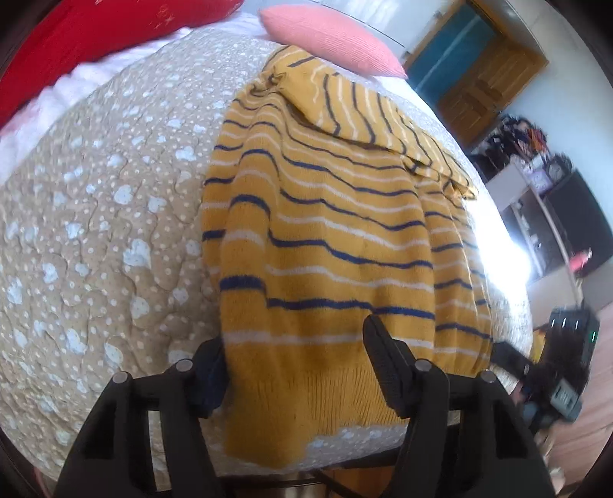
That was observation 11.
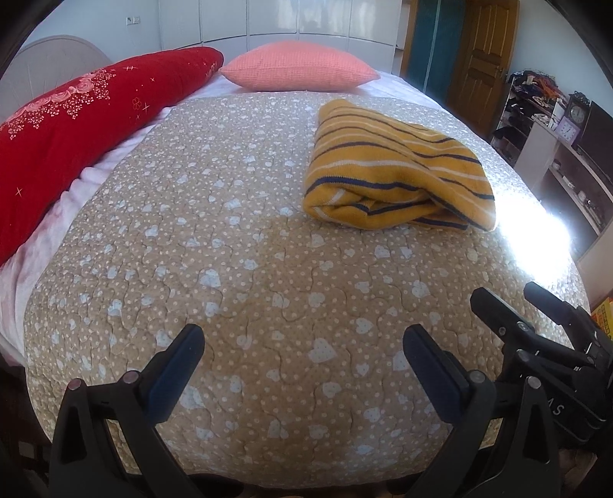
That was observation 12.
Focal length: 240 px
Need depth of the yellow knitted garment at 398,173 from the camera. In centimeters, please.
18.0 centimeters
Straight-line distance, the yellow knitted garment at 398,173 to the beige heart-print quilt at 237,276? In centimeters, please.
16.0 centimeters
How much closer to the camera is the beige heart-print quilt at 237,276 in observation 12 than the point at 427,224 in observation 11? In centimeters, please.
3.0 centimeters
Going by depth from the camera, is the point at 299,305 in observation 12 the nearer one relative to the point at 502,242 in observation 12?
Yes
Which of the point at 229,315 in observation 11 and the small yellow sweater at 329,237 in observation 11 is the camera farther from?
The small yellow sweater at 329,237 in observation 11
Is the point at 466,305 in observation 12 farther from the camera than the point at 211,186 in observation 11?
Yes
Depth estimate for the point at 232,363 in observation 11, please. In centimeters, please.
8.2 centimeters
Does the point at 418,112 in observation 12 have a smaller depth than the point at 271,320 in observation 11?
No
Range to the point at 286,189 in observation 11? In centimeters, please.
16.3 centimeters
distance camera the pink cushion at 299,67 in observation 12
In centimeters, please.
46.3 centimeters
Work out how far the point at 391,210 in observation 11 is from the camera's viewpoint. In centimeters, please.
19.5 centimeters
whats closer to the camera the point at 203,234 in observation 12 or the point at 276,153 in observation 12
The point at 203,234 in observation 12
